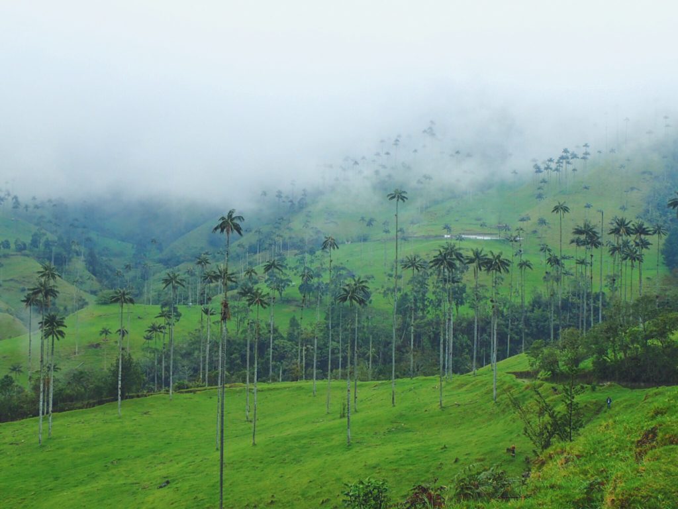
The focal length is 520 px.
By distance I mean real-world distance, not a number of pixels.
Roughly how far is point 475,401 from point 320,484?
2870 centimetres

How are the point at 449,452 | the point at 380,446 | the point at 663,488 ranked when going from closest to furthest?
the point at 663,488, the point at 449,452, the point at 380,446

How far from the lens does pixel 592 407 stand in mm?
52094

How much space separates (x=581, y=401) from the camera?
2119 inches

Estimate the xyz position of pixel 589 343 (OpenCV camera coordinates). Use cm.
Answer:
(3079, 1094, 6438)

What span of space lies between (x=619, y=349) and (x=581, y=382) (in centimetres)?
591

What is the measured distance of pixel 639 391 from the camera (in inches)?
2170

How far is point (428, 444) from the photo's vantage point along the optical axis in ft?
185

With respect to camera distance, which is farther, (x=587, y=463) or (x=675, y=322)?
(x=675, y=322)

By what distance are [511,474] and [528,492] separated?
22.8m

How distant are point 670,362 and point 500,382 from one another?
66.6 feet

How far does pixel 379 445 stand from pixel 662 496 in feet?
153

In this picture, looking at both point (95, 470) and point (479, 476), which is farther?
point (95, 470)

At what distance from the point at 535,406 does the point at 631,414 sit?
1811cm

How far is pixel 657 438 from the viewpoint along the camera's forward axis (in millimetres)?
24359

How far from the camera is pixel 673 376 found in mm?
57938

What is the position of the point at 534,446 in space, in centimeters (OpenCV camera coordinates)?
(1772, 1736, 4744)

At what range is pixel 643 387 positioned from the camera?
190 feet

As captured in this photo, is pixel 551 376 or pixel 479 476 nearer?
pixel 479 476

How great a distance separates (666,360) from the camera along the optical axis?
5803 centimetres

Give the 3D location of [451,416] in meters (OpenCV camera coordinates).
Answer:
(14.65, 21.01, 68.00)

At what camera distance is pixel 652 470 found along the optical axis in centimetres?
1978

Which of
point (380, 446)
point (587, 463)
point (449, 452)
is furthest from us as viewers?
point (380, 446)
